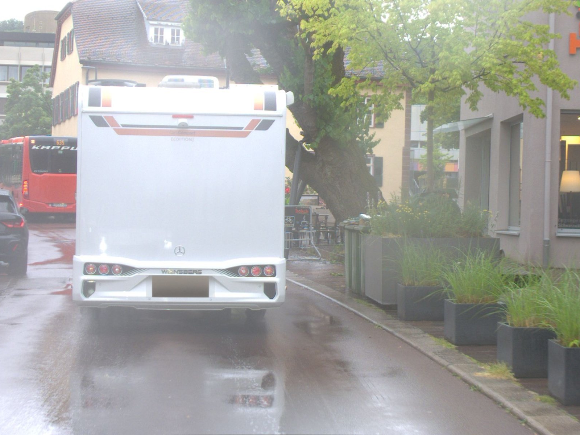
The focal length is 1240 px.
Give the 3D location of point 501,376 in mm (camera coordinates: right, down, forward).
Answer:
(1688, 1256, 9945)

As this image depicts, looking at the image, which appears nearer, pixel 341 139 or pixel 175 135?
pixel 175 135

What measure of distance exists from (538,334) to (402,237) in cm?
590

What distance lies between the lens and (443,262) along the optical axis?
1440 centimetres

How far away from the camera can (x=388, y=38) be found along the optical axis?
1642 cm

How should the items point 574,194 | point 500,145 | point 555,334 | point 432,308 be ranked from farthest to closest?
point 500,145 → point 574,194 → point 432,308 → point 555,334

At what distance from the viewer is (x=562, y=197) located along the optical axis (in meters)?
23.6

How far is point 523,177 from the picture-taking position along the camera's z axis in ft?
89.2

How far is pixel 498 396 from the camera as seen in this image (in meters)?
9.06

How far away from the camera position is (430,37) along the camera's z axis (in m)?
15.8

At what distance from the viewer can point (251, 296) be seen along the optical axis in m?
12.8

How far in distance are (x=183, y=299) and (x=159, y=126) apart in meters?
1.77

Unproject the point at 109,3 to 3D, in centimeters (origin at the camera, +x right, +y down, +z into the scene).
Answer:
(-927, -1091, 6353)

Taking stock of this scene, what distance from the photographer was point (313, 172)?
26.0 m

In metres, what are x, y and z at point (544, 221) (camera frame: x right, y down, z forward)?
(4.82, 0.08, 23.63)

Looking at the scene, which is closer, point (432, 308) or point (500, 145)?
point (432, 308)

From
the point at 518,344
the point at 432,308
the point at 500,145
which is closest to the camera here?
the point at 518,344

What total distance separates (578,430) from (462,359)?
310 centimetres

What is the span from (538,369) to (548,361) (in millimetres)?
102

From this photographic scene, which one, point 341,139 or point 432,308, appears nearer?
point 432,308

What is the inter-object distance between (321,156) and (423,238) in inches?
412

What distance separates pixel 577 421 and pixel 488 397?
1030 mm

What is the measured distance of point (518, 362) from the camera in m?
9.92
